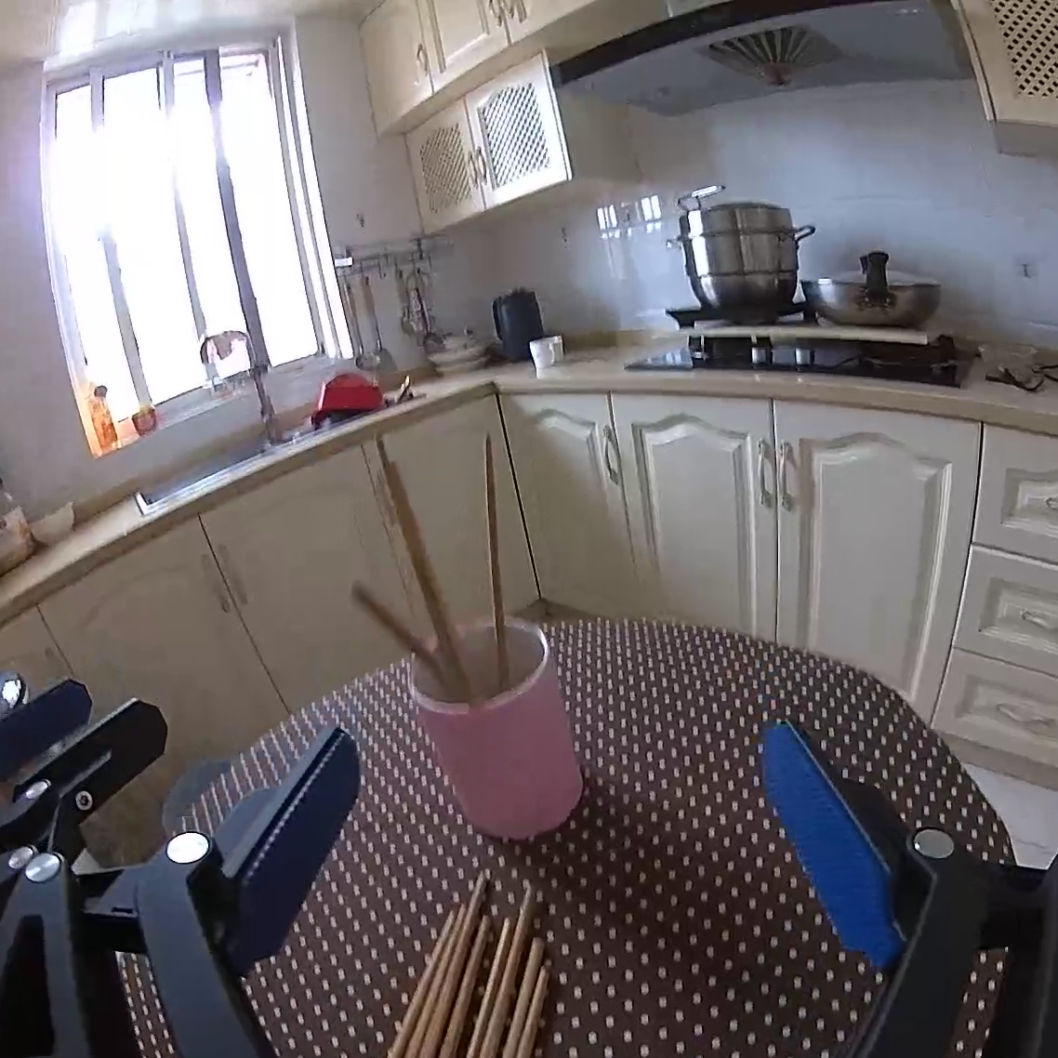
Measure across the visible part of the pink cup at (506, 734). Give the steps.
Physical size: about 7.7 cm
Endpoints: (438, 759), (565, 713)
Apparent size = sqrt((565 - 438)^2 + (759 - 713)^2) = 135 px
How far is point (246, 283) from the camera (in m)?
1.518
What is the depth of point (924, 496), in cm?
86.9
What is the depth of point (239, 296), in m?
1.518
